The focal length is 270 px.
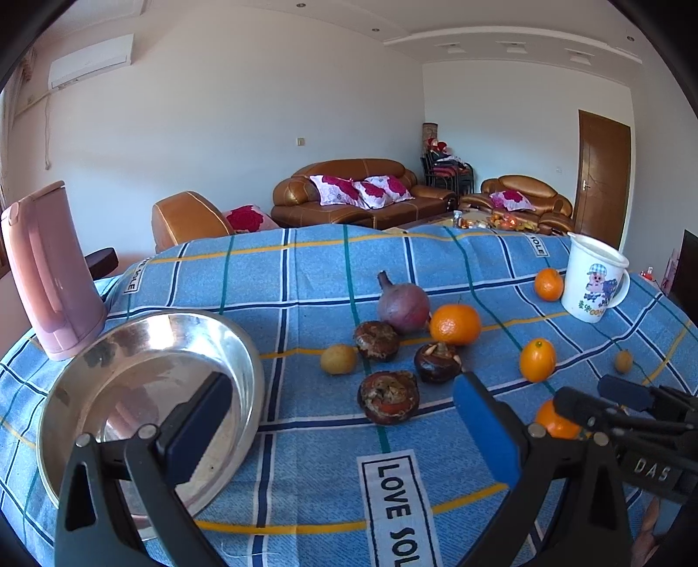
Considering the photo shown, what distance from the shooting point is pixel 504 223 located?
5.325 ft

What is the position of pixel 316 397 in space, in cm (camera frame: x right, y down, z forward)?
(-2.0, 7.7, 19.6)

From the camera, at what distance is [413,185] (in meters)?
3.315

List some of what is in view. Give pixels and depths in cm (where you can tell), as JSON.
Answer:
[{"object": "pink kettle", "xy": [48, 271]}, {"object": "steel bowl", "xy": [153, 393], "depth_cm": 19.0}]

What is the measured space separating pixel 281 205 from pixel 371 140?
1678 millimetres

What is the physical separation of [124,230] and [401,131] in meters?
3.768

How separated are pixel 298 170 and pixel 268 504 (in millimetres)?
2908

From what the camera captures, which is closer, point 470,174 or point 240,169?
point 240,169

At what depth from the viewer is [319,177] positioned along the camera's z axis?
7.785ft

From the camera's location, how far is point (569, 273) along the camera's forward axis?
0.862 feet

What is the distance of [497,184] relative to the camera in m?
3.017

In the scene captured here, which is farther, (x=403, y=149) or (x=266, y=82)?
(x=403, y=149)

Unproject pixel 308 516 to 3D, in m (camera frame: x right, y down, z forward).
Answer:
(-0.019, 0.123, 0.112)

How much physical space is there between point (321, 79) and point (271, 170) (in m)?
1.313

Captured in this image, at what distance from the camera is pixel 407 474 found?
13.6cm

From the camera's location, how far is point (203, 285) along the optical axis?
31.2 centimetres

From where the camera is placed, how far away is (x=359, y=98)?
8.900 feet

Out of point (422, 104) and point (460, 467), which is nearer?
point (460, 467)
